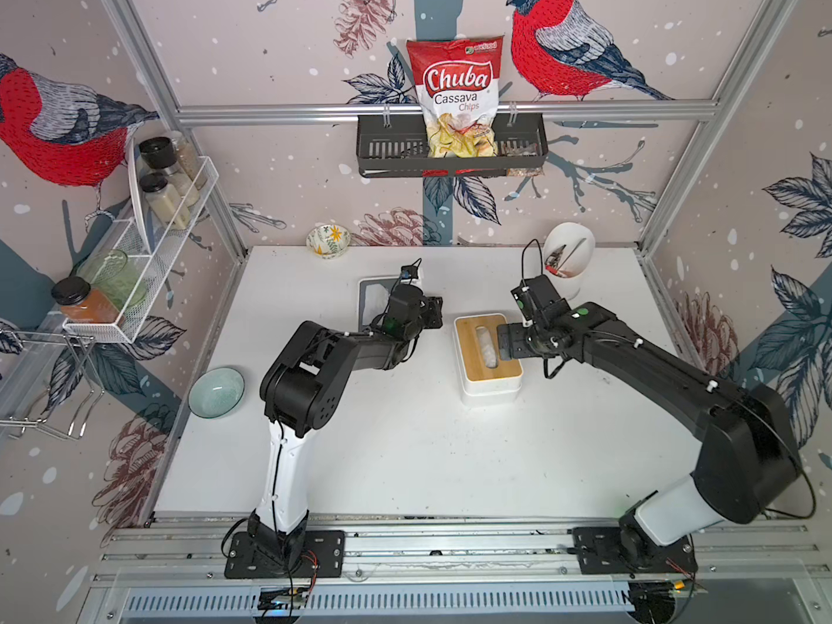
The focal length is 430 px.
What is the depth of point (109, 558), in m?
0.761
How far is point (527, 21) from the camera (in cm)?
84.0
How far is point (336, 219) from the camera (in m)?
1.216
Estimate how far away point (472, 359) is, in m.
0.882
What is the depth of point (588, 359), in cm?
59.6
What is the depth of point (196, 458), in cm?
87.4
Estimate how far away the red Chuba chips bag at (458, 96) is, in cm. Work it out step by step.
Real span ≈ 16.1 cm
Edge pixels: (417, 96), (499, 96)
Span in the image = 499 − 417 = 82 px
Depth = focal length × real span / span in the image = 430 × 16.1 / 82 = 84.4 cm
